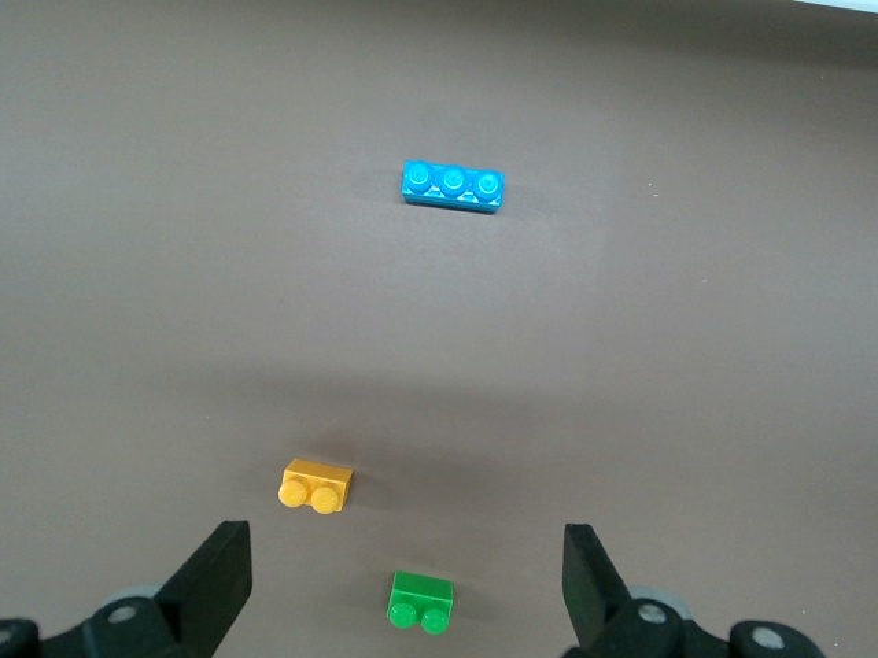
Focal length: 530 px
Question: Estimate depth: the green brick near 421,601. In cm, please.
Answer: 53.0 centimeters

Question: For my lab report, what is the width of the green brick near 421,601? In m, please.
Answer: 0.063 meters

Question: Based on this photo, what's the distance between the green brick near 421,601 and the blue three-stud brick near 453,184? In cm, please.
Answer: 40.8 centimeters

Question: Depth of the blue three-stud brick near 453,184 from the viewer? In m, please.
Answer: 0.485 meters

